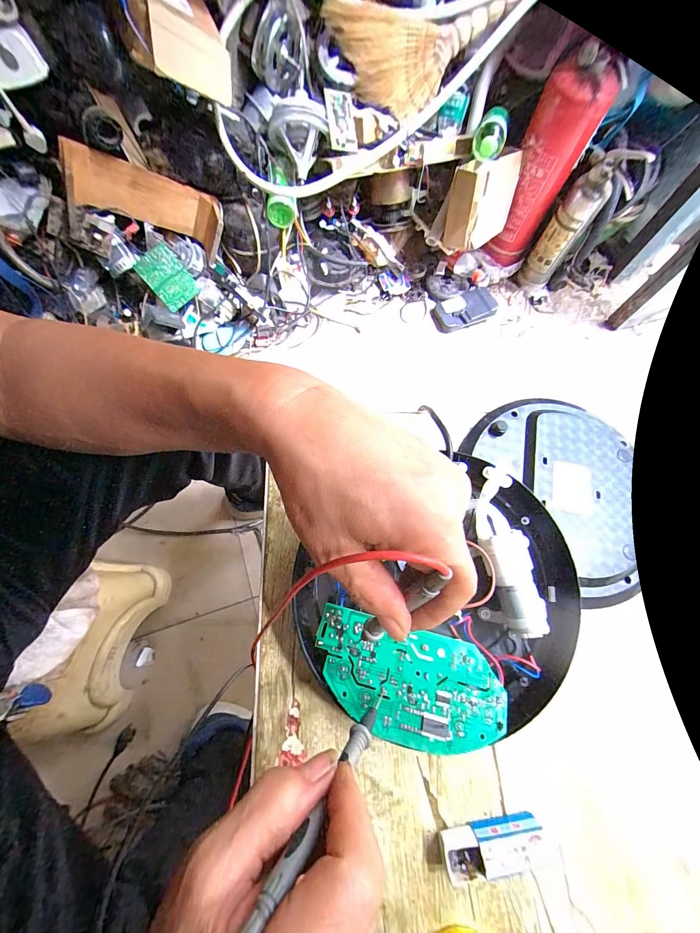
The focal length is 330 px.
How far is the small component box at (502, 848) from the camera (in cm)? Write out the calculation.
Edge pixels: (444, 862), (548, 839)
Actual size ≈ 7.6 cm
Size in the image = sqrt((548 - 444)^2 + (862 - 839)^2) = 107 px
Depth = focal length * actual size / size in the image = 330 * 7.6 / 107 = 23.4 cm
